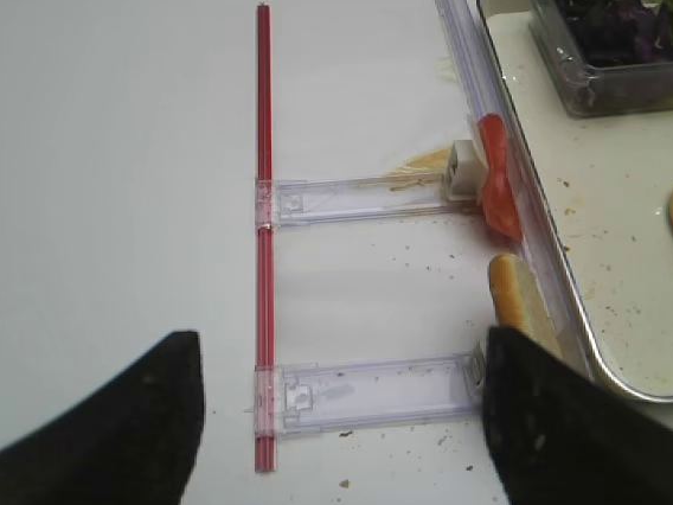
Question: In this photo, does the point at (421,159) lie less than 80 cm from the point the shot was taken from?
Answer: Yes

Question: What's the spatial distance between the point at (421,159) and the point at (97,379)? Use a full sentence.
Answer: A straight line from the point at (421,159) to the point at (97,379) would be 26.0 cm long.

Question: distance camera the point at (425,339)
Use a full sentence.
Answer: In camera coordinates, the point at (425,339) has a depth of 35.1 cm.

